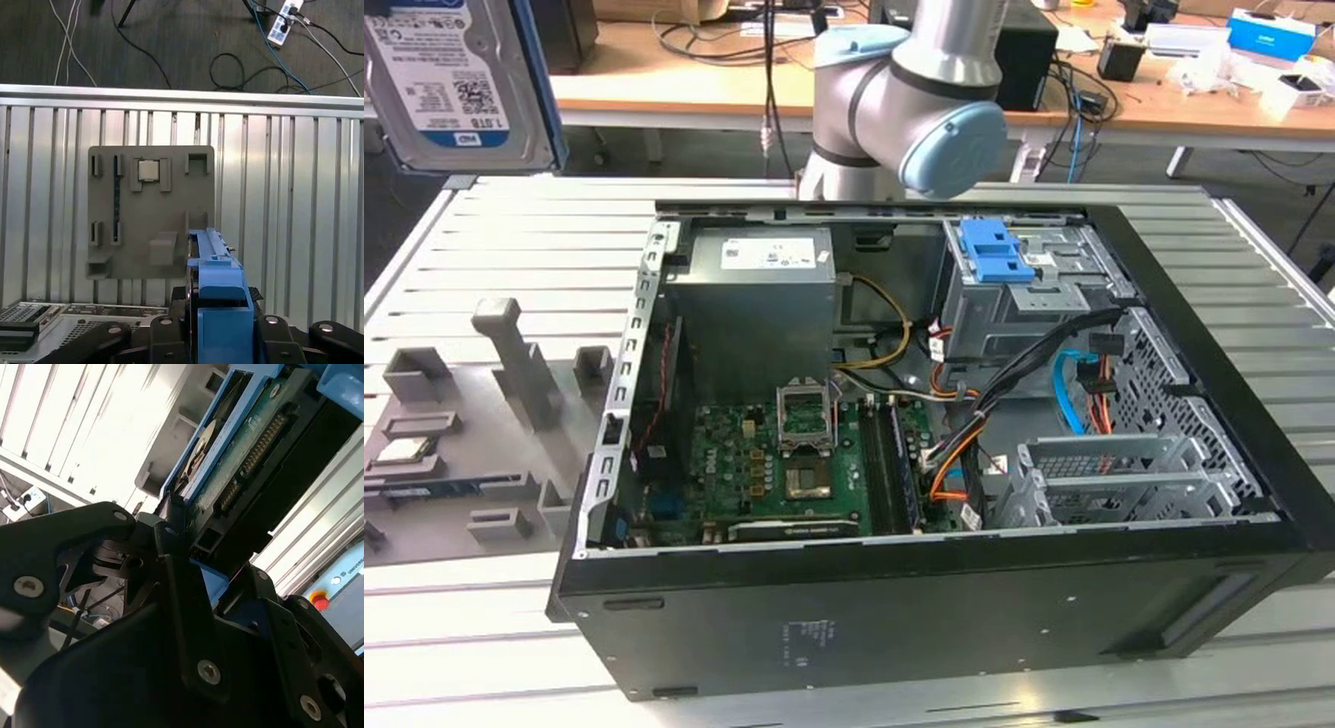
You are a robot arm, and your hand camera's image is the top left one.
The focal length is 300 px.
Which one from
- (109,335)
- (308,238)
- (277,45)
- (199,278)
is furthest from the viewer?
(277,45)

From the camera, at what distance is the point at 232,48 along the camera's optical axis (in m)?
1.360

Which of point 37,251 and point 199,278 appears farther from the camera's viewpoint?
point 37,251

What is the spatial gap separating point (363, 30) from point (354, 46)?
0.296 feet

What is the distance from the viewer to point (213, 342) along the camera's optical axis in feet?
0.379

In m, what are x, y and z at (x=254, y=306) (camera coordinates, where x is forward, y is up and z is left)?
(0.132, -0.056, -0.033)

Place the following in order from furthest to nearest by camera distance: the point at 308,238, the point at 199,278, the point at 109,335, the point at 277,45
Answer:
the point at 277,45
the point at 308,238
the point at 199,278
the point at 109,335

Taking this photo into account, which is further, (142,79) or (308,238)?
(142,79)

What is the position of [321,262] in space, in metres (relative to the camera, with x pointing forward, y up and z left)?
(0.493, -0.134, -0.235)

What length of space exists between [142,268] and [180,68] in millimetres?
1093

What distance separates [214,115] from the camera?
0.507 meters

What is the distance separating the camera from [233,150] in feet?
1.656

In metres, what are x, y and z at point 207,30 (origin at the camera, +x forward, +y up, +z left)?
(1.366, 0.688, -0.116)

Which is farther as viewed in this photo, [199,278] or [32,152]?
[32,152]

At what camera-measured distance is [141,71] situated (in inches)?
54.03

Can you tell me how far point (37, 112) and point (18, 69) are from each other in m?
1.087

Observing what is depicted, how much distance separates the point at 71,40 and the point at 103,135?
43.47 inches

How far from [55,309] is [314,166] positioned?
473mm

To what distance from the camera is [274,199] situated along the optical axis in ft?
1.639

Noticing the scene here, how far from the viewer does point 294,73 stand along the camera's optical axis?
1349mm

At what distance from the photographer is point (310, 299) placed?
491mm

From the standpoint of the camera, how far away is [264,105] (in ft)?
1.671

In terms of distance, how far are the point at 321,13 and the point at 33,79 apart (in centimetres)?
135.2
